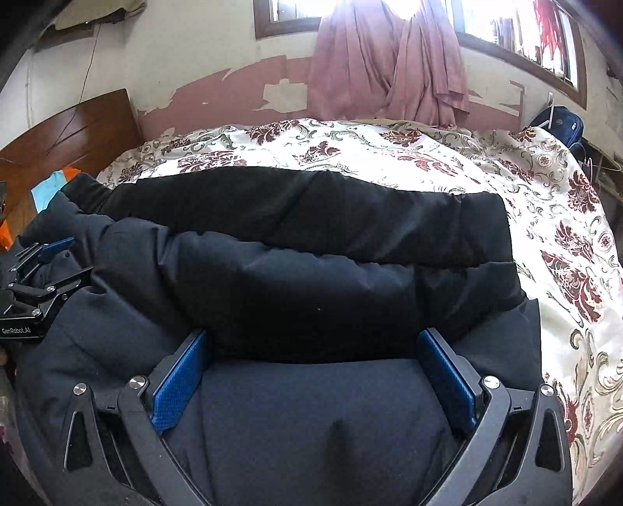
Along the viewing direction, how far away is the point at (149,355)? Roughly 8.3 centimeters from the viewpoint.
From this vantage point, how far off is the point at (254,426)? About 7.0 centimeters from the camera.
Tell me if the point at (281,392) is farther away than the point at (285,203). Yes or no? no
What's the z-distance of the point at (314,345) from the camera? Estimated at 10.5 centimeters.
